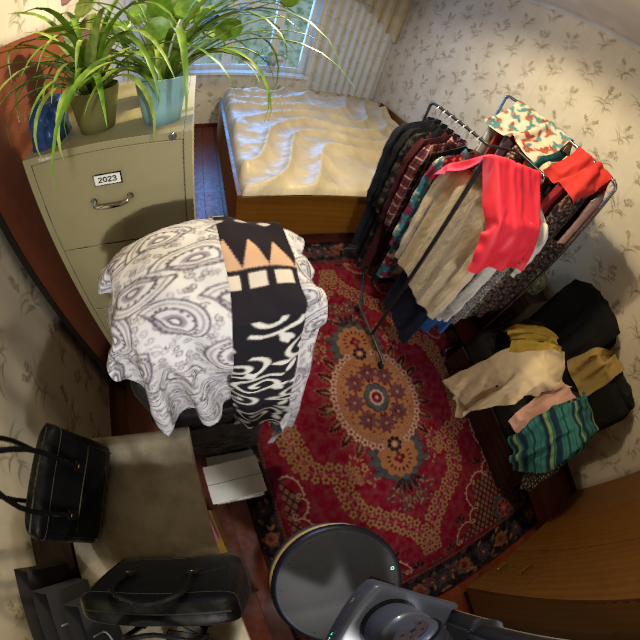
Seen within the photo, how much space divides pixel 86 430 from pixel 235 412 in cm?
82.0

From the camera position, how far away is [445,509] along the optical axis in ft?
4.91

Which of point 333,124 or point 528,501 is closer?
point 528,501

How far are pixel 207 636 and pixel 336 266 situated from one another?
88.61 inches

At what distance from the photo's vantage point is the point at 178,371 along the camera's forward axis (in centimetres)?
49.2

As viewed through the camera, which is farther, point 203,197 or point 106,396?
point 203,197

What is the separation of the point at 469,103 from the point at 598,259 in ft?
5.80

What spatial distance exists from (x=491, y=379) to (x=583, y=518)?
1.15 metres

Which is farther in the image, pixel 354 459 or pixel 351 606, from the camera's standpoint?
pixel 354 459

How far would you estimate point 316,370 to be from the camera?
1828 millimetres

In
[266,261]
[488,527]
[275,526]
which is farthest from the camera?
[488,527]

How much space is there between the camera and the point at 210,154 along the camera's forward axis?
2893mm

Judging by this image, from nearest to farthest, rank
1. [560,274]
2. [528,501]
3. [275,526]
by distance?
1. [275,526]
2. [528,501]
3. [560,274]

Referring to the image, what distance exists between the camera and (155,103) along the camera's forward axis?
555mm

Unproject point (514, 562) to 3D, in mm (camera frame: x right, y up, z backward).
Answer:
(1117, -1393, -1182)

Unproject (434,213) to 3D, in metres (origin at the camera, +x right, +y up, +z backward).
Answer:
(0.531, 0.494, -1.341)

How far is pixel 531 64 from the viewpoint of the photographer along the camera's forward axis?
1.45m

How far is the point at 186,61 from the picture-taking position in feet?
1.14

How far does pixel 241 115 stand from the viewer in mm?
2332

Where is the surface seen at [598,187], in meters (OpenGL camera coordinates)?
(1.335, 0.635, -0.995)

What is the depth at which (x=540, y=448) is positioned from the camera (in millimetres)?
1287

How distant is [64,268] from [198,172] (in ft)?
7.09

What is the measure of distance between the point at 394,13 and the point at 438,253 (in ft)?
11.08
